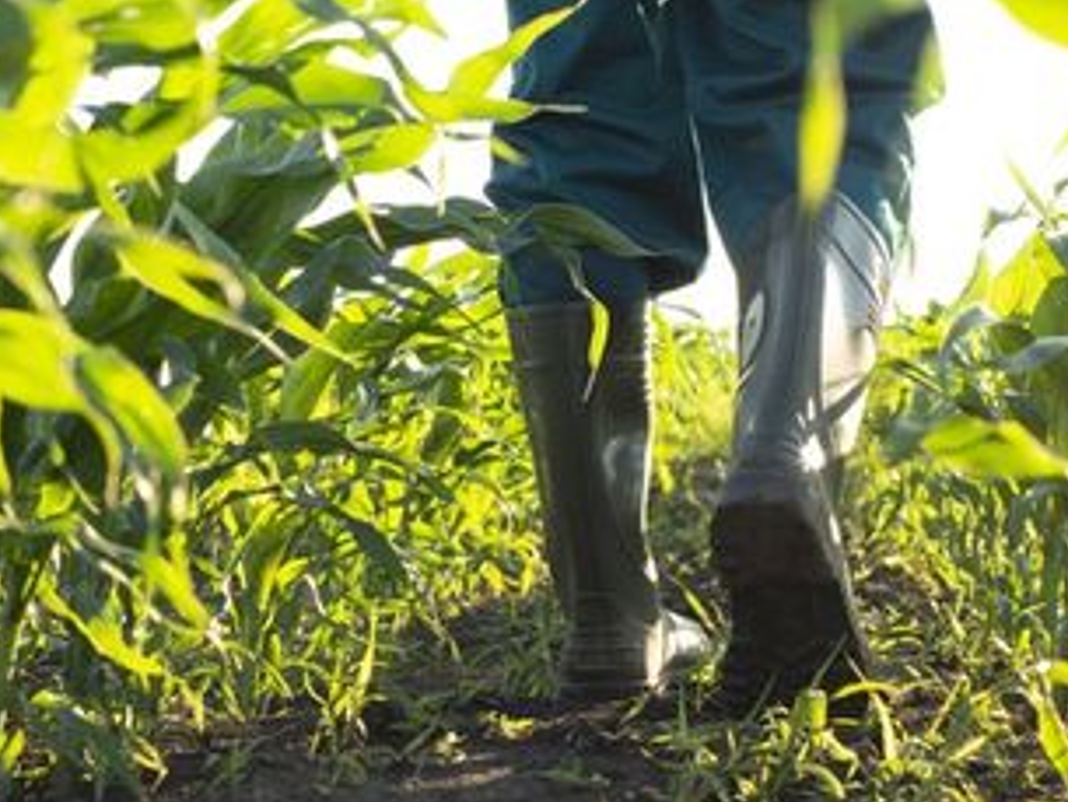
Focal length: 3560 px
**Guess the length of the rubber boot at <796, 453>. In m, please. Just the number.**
0.38

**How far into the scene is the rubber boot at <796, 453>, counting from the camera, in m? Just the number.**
2.60

